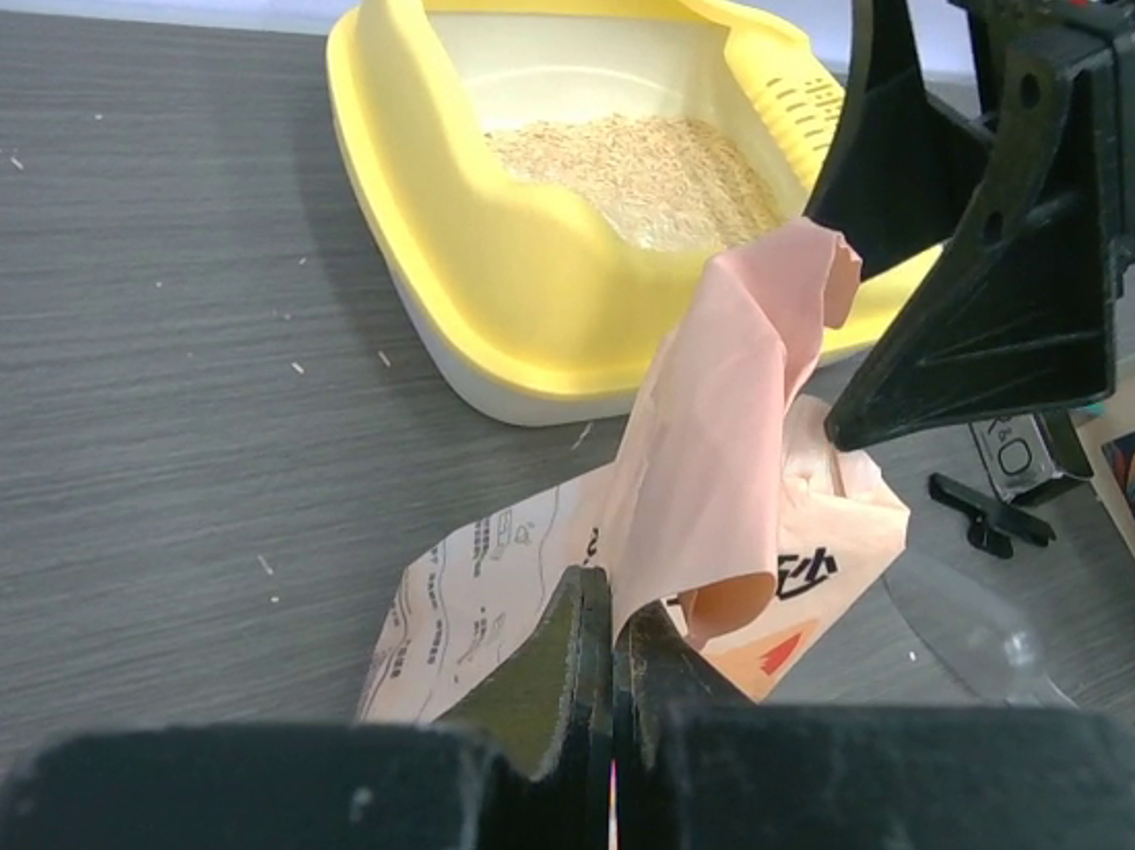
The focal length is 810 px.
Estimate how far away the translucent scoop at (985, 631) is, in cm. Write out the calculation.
Actual size ≈ 5.6 cm
Edge pixels: (948, 669), (1012, 605)
Size in the image = √((1012 − 948)² + (669 − 605)²) = 91 px
Distance = focal length × actual size ÷ size in the image = 810 × 5.6 ÷ 91 = 49.8 cm
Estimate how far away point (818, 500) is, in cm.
23.6
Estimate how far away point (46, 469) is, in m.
0.364
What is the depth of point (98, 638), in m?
0.342
